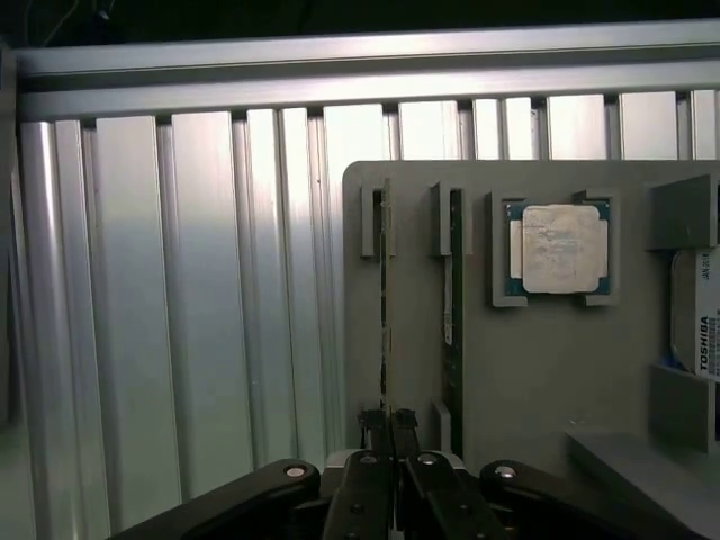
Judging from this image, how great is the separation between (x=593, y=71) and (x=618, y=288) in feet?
0.38

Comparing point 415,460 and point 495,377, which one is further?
point 495,377

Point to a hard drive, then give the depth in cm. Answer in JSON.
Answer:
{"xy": [698, 327], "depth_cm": 20.5}

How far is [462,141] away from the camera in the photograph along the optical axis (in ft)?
0.77

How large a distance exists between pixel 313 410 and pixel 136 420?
9.3cm

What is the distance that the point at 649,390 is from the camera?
0.756 ft

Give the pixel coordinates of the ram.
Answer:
(385, 304)

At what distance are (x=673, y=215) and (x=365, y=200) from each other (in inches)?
5.89

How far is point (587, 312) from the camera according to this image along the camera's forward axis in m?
0.23

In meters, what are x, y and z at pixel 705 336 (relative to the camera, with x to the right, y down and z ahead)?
(0.159, 0.028, 0.200)

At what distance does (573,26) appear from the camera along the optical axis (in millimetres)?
233

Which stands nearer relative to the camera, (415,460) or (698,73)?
(415,460)

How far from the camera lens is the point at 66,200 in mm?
230

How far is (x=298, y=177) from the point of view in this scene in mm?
232

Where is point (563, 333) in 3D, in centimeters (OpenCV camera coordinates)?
(10.6, 3.0, 22.8)

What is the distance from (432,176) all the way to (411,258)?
0.04 m

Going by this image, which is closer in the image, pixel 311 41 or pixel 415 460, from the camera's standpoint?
pixel 415 460

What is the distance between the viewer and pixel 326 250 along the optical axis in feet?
0.77

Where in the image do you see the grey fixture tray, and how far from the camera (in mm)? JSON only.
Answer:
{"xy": [529, 383], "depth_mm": 229}

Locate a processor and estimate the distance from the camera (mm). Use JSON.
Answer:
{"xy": [556, 249], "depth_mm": 214}

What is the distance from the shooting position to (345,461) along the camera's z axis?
10.7 cm
